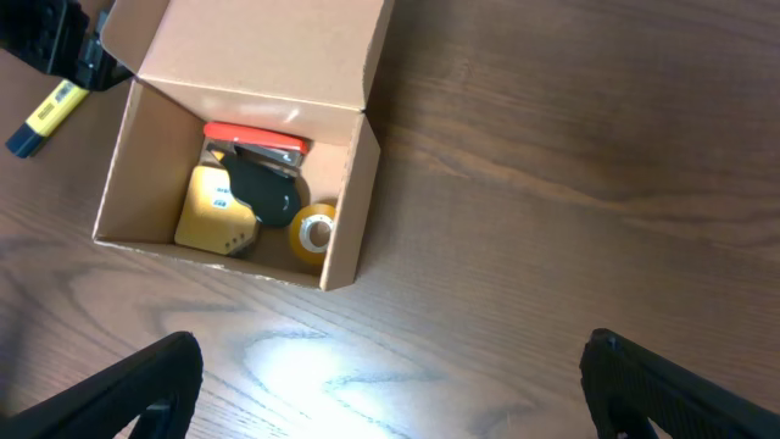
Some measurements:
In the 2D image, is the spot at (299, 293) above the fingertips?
Yes.
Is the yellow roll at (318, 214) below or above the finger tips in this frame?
In the frame, the yellow roll at (318, 214) is above the finger tips.
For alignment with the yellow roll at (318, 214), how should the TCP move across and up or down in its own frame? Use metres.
Move 0.064 m left and 0.078 m down.
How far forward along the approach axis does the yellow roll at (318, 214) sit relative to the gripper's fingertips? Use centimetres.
26.3 cm along the approach axis.
